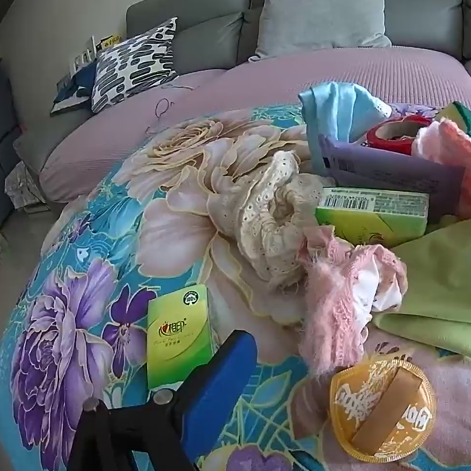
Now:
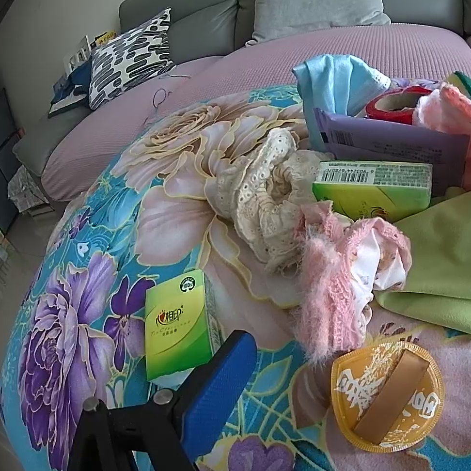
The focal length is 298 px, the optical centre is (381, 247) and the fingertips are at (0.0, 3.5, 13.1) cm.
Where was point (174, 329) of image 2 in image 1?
[177, 340]
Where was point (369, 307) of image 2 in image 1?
[366, 327]
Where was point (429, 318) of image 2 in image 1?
[422, 338]
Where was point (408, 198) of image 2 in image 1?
[406, 226]
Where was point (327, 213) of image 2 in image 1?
[329, 238]
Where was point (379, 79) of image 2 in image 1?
[380, 108]
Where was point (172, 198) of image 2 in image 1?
[175, 212]
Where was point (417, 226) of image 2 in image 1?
[413, 252]
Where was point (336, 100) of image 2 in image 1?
[339, 127]
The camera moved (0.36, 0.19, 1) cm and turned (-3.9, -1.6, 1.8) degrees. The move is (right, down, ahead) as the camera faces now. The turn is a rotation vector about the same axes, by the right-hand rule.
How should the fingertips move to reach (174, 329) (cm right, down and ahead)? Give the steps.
Same point in image 1: (177, 340)
Lens distortion: large, but it has little effect on this depth
With the camera's turn undone = (177, 340) rotated by (3.9, 1.6, -1.8) degrees = (195, 323)
Disparity in x = 195 − 174 = 21 px
Pixels from centre = 195 − 381 = -186 px
Depth = (focal length × move right − pixels from centre × move ahead) / disparity = (298 × 0.36 − (-186) × 1) / 21 = (107.28 − (-186)) / 21 = 293.28 / 21 = 14.0 cm
Right of the camera ≈ -12.2 cm
Down from the camera ≈ 4.8 cm
Offset = (right, down, depth) − fingertips = (-12.2, 4.8, 14.0) − (0.0, 3.5, 13.1) = (-12.2, 1.3, 0.9) cm
Between the fingers? no
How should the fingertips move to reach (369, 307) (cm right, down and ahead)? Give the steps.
Same point in image 1: (366, 327)
Lens distortion: small
With the camera's turn undone = (366, 327) rotated by (3.9, 1.6, -1.8) degrees = (377, 306)
Disparity in x = 377 − 369 = 8 px, too small to triangulate
Estimated depth ≈ 15.1 cm
Right of the camera = (x − centre x) × depth / focal length = (369 − 381) × 15.1 / 298 = -0.6 cm
Down from the camera = (y − centre y) × depth / focal length = (307 − 247) × 15.1 / 298 = 3.0 cm
Offset = (right, down, depth) − fingertips = (-0.6, 3.0, 15.1) − (0.0, 3.5, 13.1) = (-0.6, -0.5, 2.0) cm
Between the fingers? no
